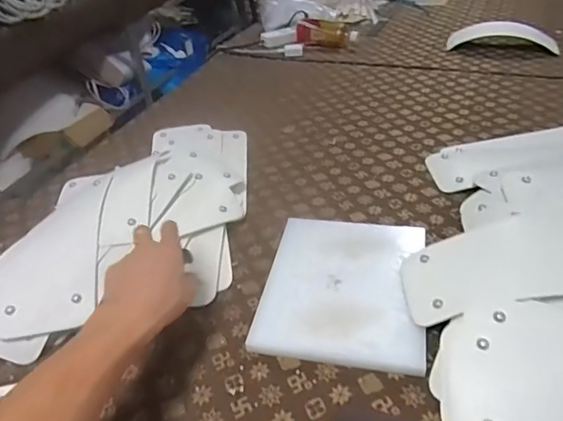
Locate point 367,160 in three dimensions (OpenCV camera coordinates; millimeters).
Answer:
(155, -91, 867)

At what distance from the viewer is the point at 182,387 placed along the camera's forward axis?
53.2 cm

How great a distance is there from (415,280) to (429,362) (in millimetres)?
103

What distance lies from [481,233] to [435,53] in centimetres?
78.5

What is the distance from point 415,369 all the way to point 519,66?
0.90 meters

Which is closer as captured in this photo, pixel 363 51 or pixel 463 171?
pixel 463 171

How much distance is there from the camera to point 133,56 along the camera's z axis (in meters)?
2.43

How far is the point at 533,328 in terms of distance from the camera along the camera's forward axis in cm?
48.7

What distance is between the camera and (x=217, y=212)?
721 mm

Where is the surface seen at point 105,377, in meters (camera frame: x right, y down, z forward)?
(-0.141, 0.135, 0.387)

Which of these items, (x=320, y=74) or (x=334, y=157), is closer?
(x=334, y=157)

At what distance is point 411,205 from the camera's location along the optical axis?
75.1cm

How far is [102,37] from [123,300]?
7.252 feet

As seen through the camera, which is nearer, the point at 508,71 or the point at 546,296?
the point at 546,296

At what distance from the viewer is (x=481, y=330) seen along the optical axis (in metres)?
0.50

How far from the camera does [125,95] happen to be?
96.92 inches

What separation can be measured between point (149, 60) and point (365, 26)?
150.4 cm

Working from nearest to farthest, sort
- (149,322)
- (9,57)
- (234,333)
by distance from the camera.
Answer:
(149,322), (234,333), (9,57)

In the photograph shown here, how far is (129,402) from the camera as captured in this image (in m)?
0.52

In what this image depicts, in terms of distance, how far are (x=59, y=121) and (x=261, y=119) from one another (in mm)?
1669

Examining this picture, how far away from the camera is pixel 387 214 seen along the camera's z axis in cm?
74.2

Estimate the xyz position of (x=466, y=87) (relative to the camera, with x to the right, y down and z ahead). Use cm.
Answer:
(40.3, -27.0, 105.2)

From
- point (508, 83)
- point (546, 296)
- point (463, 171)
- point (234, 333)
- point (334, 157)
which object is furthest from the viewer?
point (508, 83)
